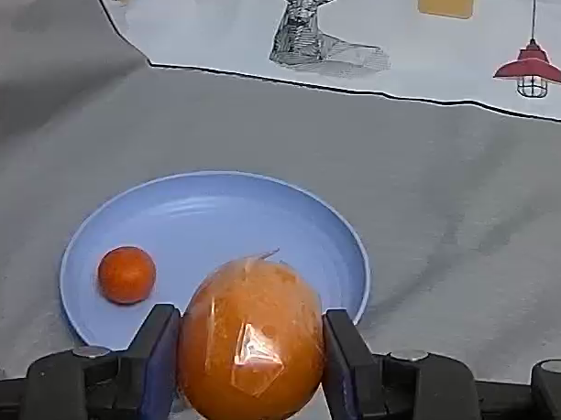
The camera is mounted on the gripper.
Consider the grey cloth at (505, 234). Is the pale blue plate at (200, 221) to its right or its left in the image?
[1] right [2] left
2
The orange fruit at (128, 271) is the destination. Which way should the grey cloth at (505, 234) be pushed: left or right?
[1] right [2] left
2
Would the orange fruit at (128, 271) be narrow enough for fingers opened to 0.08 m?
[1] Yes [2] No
1
